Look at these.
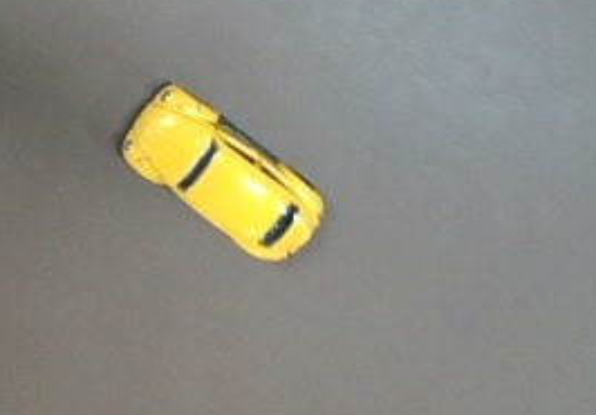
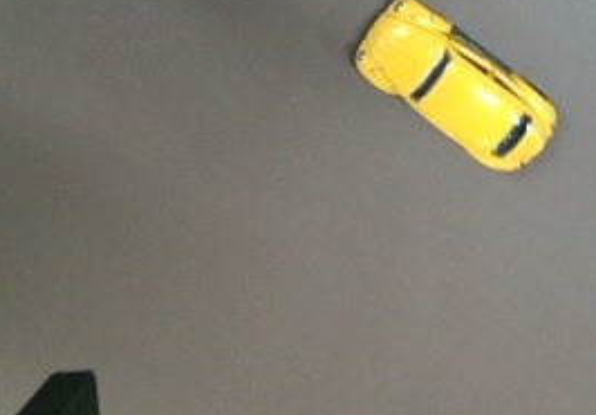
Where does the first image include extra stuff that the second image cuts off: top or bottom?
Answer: Top.
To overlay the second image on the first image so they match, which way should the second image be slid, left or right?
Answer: Left.
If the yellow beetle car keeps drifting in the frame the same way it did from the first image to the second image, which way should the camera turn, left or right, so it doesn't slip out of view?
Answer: Right.
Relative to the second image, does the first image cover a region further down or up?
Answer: Up.
